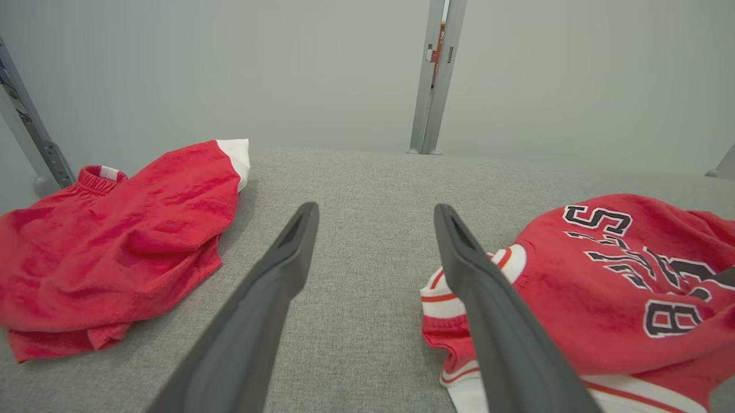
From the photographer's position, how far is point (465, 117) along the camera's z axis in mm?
721

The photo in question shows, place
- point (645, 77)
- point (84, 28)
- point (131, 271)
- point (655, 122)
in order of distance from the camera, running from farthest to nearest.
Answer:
1. point (655, 122)
2. point (645, 77)
3. point (84, 28)
4. point (131, 271)

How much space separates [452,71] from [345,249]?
0.582 meters

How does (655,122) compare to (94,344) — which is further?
(655,122)

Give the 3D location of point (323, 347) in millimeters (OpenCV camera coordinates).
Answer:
(-28, 98, 181)

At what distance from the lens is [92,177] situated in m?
0.278

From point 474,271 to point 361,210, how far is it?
0.224 metres

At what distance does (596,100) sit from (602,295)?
76.6cm

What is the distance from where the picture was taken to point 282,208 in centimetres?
29.4

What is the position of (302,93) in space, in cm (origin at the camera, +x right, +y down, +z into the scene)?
(-15.4, -25.3, 67.9)

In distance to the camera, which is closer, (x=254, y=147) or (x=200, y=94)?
(x=254, y=147)

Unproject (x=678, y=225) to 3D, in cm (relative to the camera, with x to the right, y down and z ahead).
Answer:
(28.9, 2.6, 24.4)

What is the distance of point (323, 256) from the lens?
241mm

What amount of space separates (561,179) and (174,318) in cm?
47.0

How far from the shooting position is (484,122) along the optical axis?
0.728 m

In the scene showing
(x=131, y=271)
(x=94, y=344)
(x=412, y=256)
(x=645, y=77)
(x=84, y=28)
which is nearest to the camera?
(x=94, y=344)

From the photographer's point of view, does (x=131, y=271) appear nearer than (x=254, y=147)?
Yes

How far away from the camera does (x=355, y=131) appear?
28.90 inches

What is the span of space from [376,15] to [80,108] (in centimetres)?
76.8

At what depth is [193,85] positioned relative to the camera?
2.166 ft

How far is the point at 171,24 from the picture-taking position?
589 mm

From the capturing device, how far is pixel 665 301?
0.524ft

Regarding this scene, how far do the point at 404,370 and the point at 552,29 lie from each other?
2.511 ft
